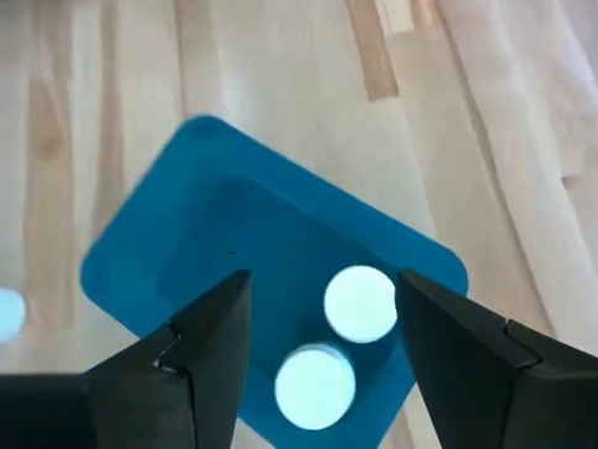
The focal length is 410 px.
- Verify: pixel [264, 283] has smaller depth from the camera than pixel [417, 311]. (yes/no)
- No
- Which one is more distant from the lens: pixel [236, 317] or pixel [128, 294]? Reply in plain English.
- Probably pixel [128, 294].
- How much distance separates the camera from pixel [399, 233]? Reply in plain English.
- 21.4 cm from the camera.
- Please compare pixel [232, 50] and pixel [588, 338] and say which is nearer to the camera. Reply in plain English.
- That's pixel [588, 338].
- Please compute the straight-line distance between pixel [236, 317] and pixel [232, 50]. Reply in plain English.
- roughly 30.1 cm
